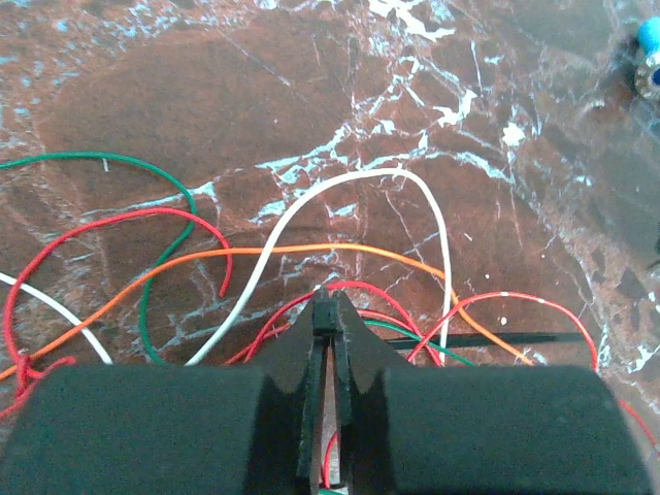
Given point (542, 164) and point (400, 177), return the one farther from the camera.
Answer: point (542, 164)
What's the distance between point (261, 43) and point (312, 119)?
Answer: about 45 mm
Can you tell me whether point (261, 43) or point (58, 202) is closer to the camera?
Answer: point (58, 202)
